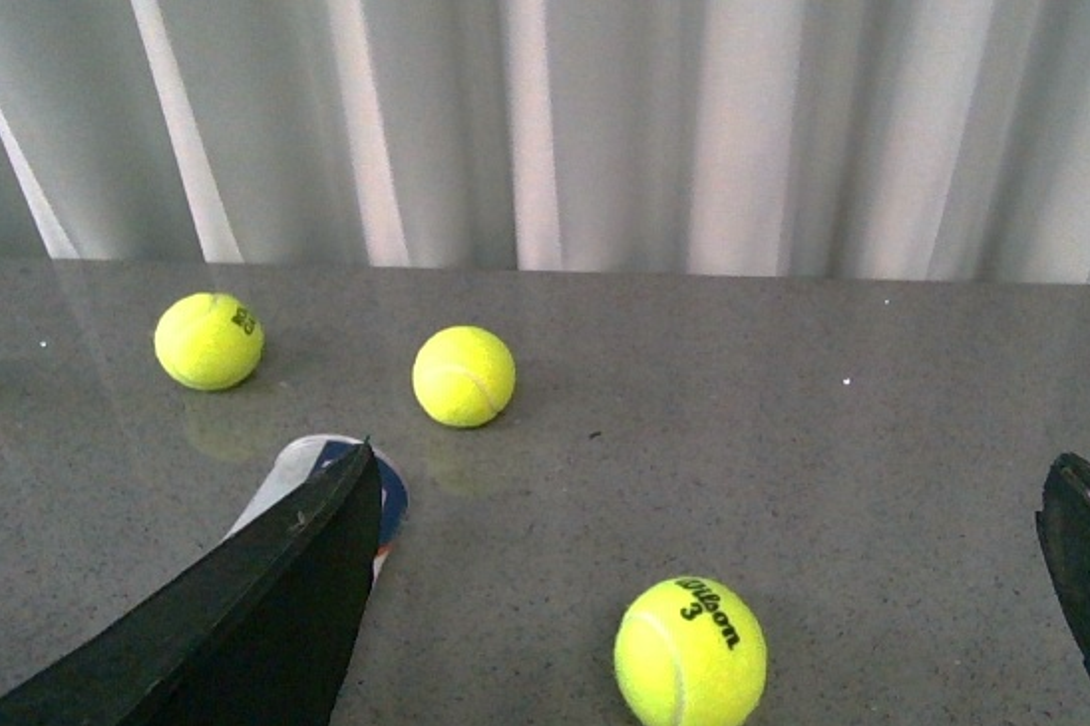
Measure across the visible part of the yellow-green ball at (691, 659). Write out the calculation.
Actual size ~ 6.7 cm
Endpoints: (613, 659), (766, 659)
Apparent size = 766 - 613 = 153 px
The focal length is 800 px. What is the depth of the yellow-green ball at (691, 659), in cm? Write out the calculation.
Distance from the camera = focal length * actual size / apparent size = 800 * 6.7 / 153 = 35.0 cm
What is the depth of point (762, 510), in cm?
47.5
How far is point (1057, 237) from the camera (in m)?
0.720
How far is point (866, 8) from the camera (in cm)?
64.2
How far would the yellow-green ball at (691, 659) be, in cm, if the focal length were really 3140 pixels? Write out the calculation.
Distance from the camera = focal length * actual size / apparent size = 3140 * 6.7 / 153 = 137.5 cm
